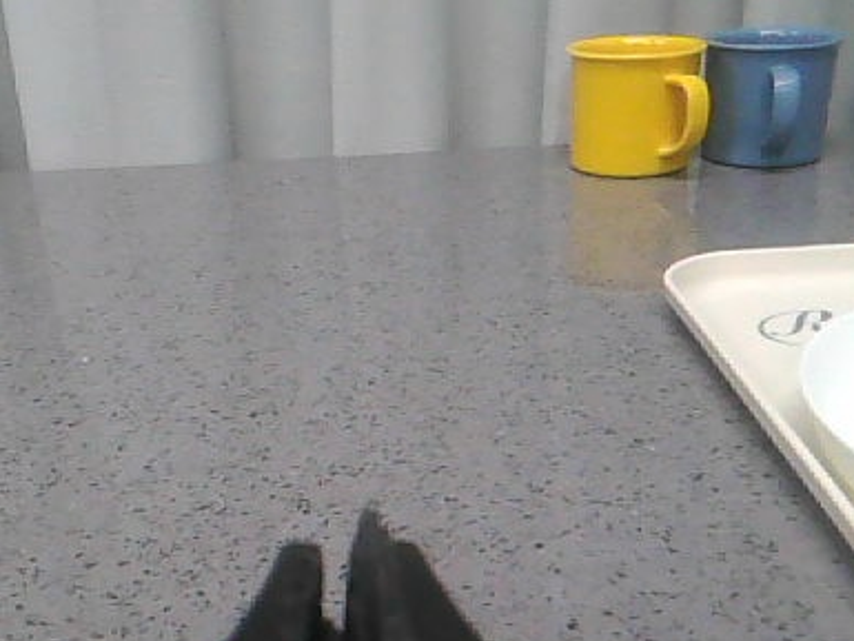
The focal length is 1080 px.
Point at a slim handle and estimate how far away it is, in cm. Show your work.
Pixel: (784, 83)
Endpoints: (779, 148), (787, 64)
Size in the image = √((787 − 779)² + (148 − 64)²) = 84 px
True size ≈ 4.4 cm
Depth = focal length × true size / size in the image = 1080 × 4.4 / 84 = 56.6 cm
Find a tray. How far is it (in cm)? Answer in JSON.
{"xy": [755, 304], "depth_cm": 41.5}
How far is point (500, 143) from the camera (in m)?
0.708
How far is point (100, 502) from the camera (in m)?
0.310
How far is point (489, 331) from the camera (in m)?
0.412
